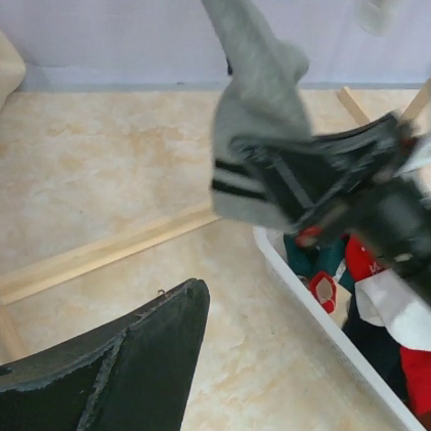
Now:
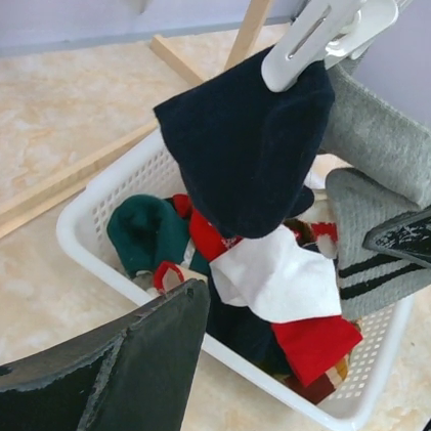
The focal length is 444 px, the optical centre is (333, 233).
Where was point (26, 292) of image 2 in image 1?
[213, 270]
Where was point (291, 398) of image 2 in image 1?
[408, 419]
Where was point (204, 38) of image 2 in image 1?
[381, 93]
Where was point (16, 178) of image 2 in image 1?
hidden
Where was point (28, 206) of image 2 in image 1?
hidden
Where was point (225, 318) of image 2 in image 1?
[361, 333]
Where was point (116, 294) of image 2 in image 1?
[275, 289]
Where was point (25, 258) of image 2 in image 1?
[217, 244]
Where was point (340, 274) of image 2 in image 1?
out of view
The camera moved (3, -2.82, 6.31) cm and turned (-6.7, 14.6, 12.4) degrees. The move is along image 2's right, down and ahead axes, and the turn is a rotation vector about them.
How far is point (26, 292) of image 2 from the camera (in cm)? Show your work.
In image 1: (213, 270)
Lens distortion: too large to triangulate
Estimated depth ≈ 43.6 cm
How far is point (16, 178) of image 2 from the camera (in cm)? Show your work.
In image 1: hidden, so can't triangulate
Estimated depth ≈ 48.6 cm
